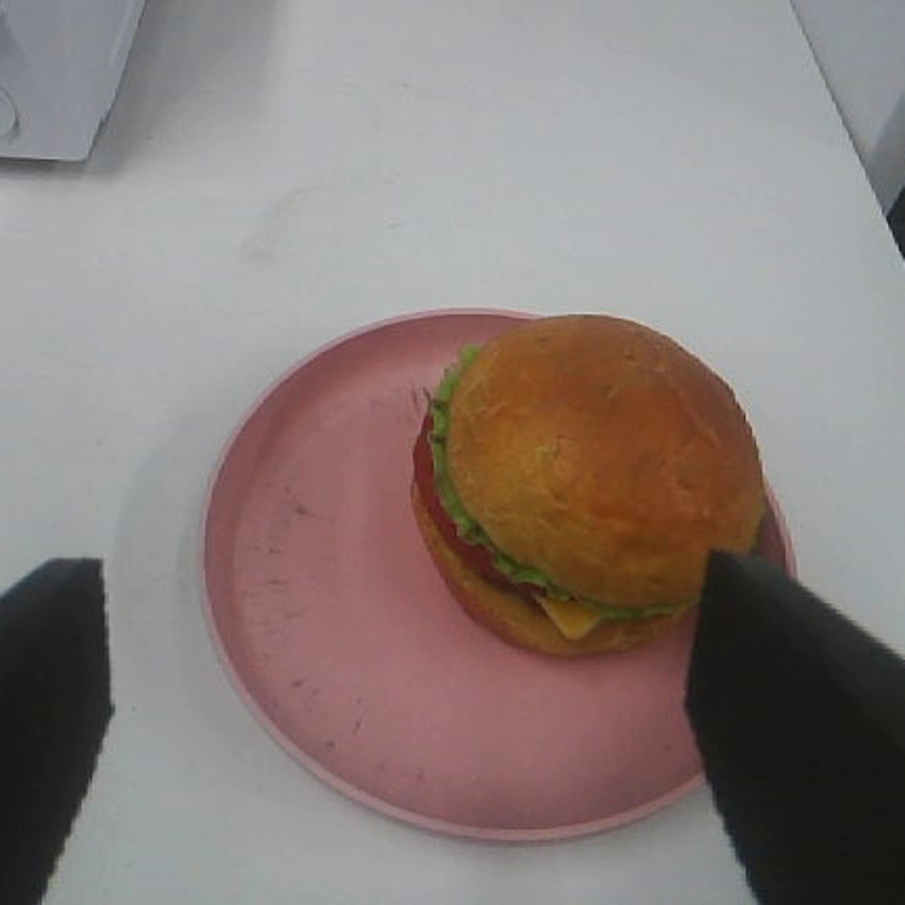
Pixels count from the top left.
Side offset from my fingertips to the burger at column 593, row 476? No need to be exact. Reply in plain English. The lateral move that lines the hand up with the burger at column 593, row 476 is 60mm right.
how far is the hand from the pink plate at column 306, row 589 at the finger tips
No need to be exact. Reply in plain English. The gap from the gripper tips to the pink plate at column 306, row 589 is around 271mm.
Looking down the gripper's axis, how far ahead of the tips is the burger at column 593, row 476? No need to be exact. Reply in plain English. Looking down the gripper's axis, the fingertips are behind the burger at column 593, row 476 by 174mm.
